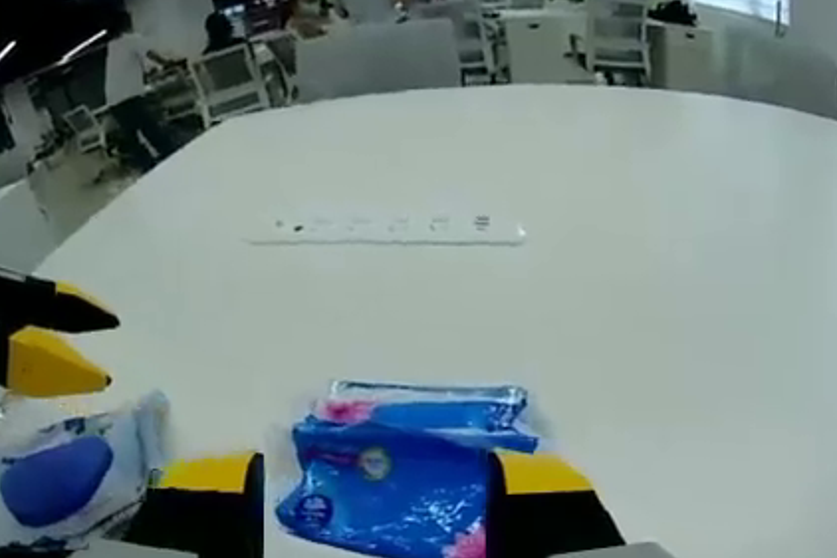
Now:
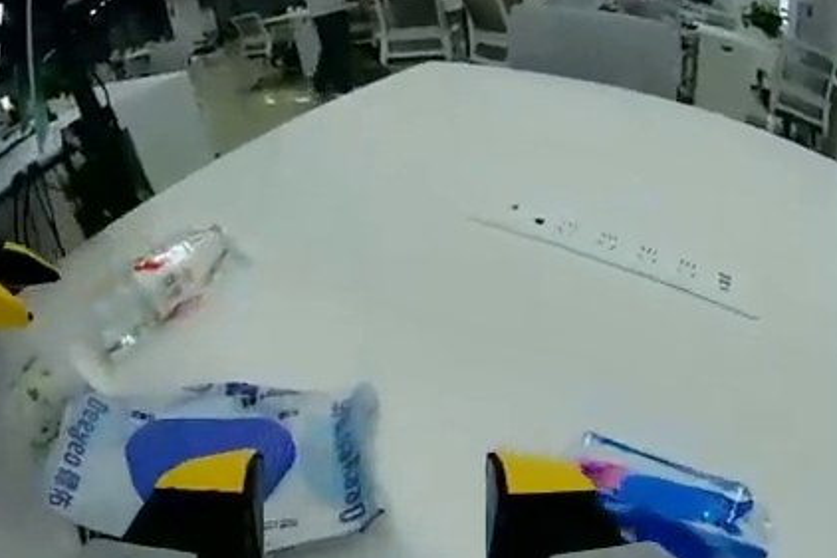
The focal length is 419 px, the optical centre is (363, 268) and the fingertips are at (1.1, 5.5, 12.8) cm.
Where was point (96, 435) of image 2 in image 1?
out of view
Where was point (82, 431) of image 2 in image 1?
out of view
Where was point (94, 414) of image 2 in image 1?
out of view
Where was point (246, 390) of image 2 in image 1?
[78, 422]
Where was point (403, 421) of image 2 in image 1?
[190, 415]
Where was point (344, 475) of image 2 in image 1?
[142, 465]
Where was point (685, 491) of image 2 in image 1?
[446, 407]
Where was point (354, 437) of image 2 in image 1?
[147, 435]
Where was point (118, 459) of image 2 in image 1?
out of view
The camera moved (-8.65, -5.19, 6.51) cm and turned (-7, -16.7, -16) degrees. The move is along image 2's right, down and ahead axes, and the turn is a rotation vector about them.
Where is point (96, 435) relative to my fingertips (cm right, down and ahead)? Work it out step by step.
In image 1: out of view, so can't triangulate
Depth: about 22.3 cm
Right of the camera: about -18.0 cm
Down from the camera: about 11.2 cm
From the fingertips = (right, down, depth) - fingertips = (-18.0, 11.2, 22.3) - (1.1, 5.5, 12.8) = (-19.1, 5.7, 9.5) cm
Is that point where the fingertips would close? no
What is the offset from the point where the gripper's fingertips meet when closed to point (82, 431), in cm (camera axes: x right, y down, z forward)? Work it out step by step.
In image 1: out of view, so can't triangulate
Depth: about 21.9 cm
Right of the camera: about -19.0 cm
Down from the camera: about 11.0 cm
From the fingertips = (right, down, depth) - fingertips = (-19.0, 11.0, 21.9) - (1.1, 5.5, 12.8) = (-20.1, 5.5, 9.1) cm
Is that point where the fingertips would close? no
